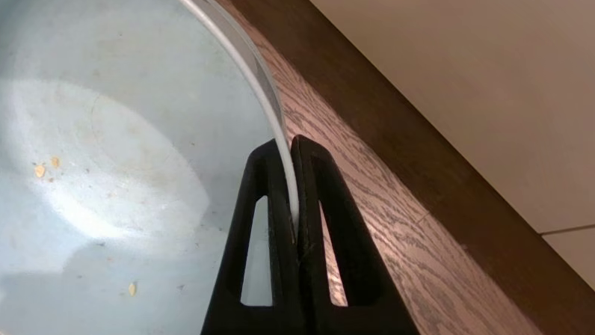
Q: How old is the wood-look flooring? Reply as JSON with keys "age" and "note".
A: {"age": null, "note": "can't tell the age from a photo"}
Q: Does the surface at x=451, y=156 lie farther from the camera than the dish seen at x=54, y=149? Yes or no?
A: Yes.
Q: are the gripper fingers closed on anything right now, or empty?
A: They look closed on the rim of the pale round container.
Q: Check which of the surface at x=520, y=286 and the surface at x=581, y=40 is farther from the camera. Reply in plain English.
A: The surface at x=520, y=286 is farther.
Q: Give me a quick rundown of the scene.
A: A black two-fingered gripper is at the rim of a large, pale, round container with a few small yellowish crumbs in it. Beyond the rim is a wood-grain surface with a darker brown strip, and a plain light beige surface fills the upper right.
